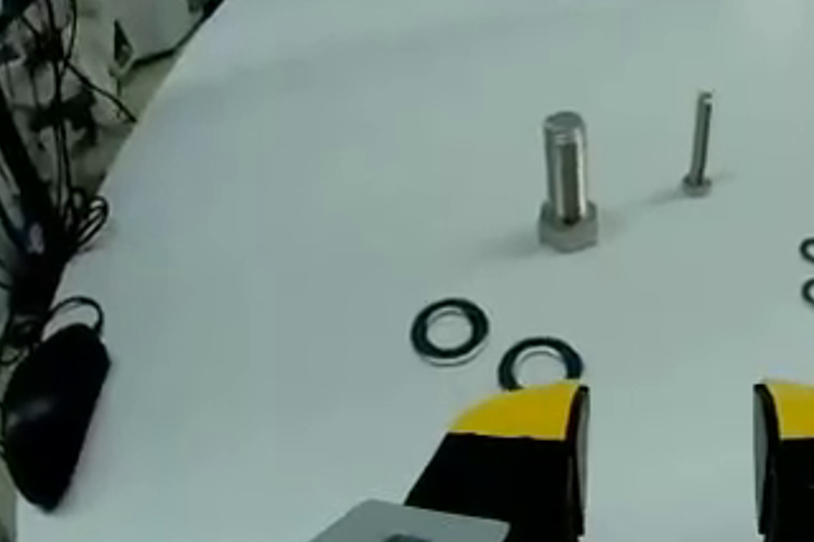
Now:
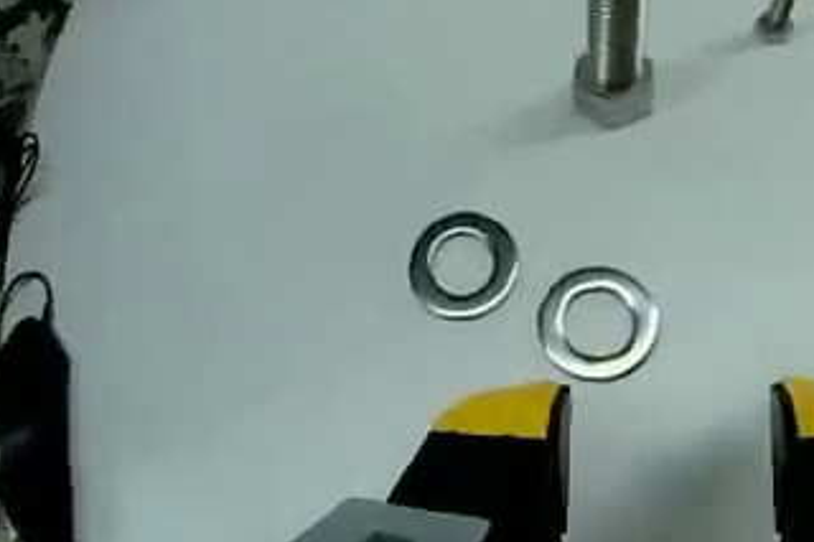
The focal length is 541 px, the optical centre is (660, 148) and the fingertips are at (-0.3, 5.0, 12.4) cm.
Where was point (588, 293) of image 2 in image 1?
[538, 355]
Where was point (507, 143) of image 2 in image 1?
[485, 257]
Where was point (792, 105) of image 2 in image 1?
[706, 237]
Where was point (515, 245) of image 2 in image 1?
[487, 323]
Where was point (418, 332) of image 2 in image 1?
[412, 374]
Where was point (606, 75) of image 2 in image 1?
[561, 213]
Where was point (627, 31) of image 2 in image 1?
[571, 179]
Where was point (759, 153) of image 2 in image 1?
[676, 269]
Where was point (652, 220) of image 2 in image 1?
[590, 311]
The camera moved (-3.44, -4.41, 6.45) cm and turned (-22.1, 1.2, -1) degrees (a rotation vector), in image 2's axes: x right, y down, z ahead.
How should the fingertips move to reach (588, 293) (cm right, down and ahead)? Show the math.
Match in image 1: (538, 355)
Lens distortion: too large to triangulate
Estimated depth ≈ 16.1 cm
Right of the camera ≈ -2.2 cm
Down from the camera ≈ 4.5 cm
From the fingertips = (right, down, depth) − fingertips = (-2.2, 4.5, 16.1) − (-0.3, 5.0, 12.4) = (-1.9, -0.5, 3.7) cm
Would the fingertips close on that exact spot? no
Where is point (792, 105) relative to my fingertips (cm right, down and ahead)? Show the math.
Match in image 1: (706, 237)
Lens distortion: small
Without the rotation = (706, 237) rotated by (22.1, -1.2, 1) degrees = (695, 26)
Disparity in x = 695 − 792 = -97 px
Pixels from centre = 695 − 660 = 35 px
Depth = (focal length × move right − pixels from centre × move ahead) / disparity = (541 × (-3.44) − 35 × 6.45) / (-97) = (-1861.04 − 225.75) / (-97) = -2086.79 / (-97) = 21.5 cm
Right of the camera ≈ 5.4 cm
Down from the camera ≈ -1.7 cm
From the fingertips = (right, down, depth) − fingertips = (5.4, -1.7, 21.5) − (-0.3, 5.0, 12.4) = (5.7, -6.7, 9.1) cm
Would the fingertips close on that exact spot? no
